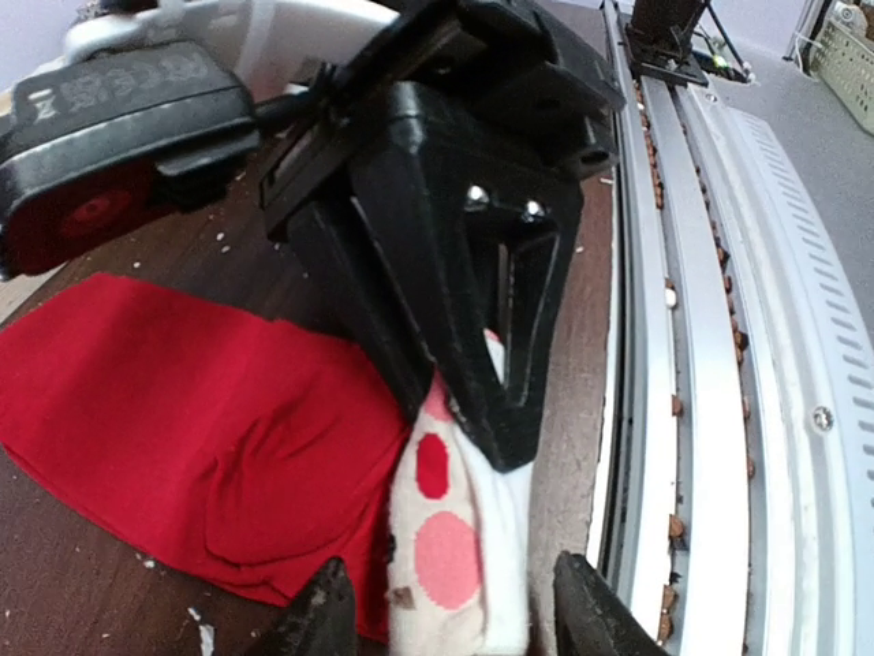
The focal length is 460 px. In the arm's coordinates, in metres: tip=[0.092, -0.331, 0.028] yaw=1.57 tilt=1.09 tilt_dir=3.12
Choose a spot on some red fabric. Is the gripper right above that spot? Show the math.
Red fabric: pixel (232, 440)
Going straight down, the gripper lands at: (454, 576)
Offset right in the picture ≈ -0.063 m
Offset up in the picture ≈ 0.035 m
Picture right, in the arm's axes = (cos(yaw), sin(yaw)) = (cos(1.57), sin(1.57)) = (0.001, 1.000)
Picture up, in the arm's axes = (-sin(yaw), cos(yaw)) = (-1.000, 0.001)
Move = offset right * picture right + offset up * picture up = -0.063 * (0.001, 1.000) + 0.035 * (-1.000, 0.001) = (-0.035, -0.063) m
Target = tip + move = (0.092, -0.331) + (-0.035, -0.063) = (0.057, -0.394) m
Distance to move = sqrt((-0.035)^2 + (-0.063)^2) = 0.072 m
Lined up (within 0.02 m)? 0.072 >= 0.02, so no
